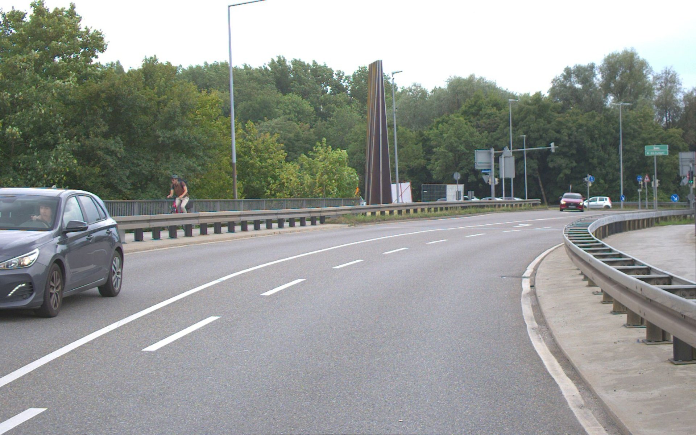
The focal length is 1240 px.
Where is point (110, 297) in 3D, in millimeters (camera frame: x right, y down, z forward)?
(-3076, 1088, 16234)

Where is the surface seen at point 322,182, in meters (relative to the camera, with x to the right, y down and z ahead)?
(-1.13, -1.51, 61.28)

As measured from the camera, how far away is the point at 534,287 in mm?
18672

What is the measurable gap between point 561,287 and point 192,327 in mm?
6878

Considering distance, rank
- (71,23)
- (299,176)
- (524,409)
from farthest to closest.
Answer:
(299,176) → (71,23) → (524,409)

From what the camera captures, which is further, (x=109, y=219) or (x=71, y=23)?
(x=71, y=23)

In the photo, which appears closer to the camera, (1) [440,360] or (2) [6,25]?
(1) [440,360]

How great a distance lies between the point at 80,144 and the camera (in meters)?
44.4

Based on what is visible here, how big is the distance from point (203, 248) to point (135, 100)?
1925cm

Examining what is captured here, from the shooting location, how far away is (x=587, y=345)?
11.8 metres

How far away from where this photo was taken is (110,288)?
17166 millimetres

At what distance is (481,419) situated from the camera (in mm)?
8268

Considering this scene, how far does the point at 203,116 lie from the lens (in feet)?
154

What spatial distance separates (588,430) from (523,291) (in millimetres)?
10428

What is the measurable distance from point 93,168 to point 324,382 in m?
36.0

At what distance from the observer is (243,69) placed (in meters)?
47.8

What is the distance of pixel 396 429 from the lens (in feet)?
25.8

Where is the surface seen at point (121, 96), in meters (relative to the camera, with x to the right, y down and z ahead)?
(-8.33, -4.33, 46.24)

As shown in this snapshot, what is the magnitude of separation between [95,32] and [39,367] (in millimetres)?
42292

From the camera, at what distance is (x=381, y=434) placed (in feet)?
25.1

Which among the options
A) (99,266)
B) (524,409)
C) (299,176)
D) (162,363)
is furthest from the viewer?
(299,176)

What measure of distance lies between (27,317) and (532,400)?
22.2 feet

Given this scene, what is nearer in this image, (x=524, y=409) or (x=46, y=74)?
(x=524, y=409)
